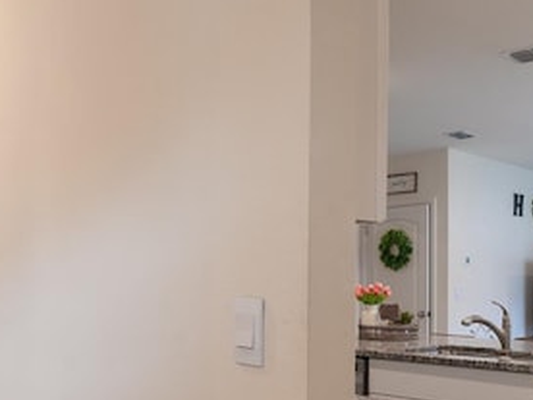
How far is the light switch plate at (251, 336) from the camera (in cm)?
112.0
